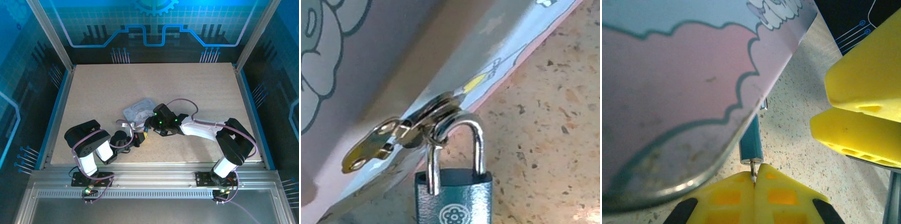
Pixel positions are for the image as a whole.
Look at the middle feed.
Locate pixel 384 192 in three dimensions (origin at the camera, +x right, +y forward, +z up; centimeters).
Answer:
(-3.3, 19.9, -4.1)

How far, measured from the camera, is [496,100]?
146mm

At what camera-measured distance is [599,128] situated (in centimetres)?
12.5

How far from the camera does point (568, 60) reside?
126 millimetres

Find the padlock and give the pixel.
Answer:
[453, 214]

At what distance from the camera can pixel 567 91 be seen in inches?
5.06

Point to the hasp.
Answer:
[389,138]

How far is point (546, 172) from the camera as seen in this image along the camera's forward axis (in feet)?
0.461

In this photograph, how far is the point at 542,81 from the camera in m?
0.133

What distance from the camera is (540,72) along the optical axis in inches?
5.22

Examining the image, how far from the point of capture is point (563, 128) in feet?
0.435
